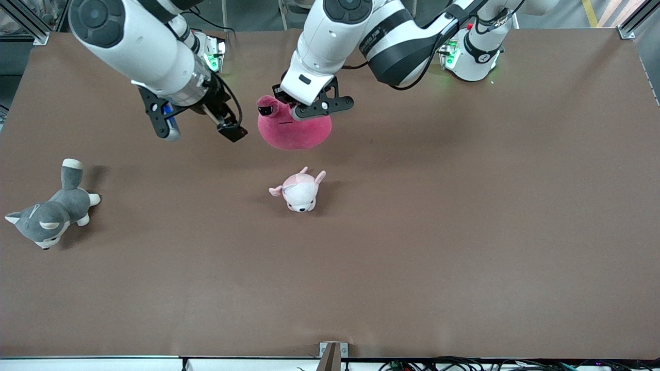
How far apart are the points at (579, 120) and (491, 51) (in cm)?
41.2
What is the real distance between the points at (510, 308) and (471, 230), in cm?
24.7
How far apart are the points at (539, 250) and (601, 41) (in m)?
0.921
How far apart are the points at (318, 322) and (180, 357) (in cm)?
40.0
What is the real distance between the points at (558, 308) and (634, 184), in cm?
51.0
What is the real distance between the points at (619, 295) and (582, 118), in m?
0.605
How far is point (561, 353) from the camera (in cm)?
94.5
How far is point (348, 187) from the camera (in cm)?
113.7
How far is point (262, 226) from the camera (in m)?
1.099
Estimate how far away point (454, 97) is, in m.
1.254
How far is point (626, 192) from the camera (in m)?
1.108
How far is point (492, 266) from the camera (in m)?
1.037
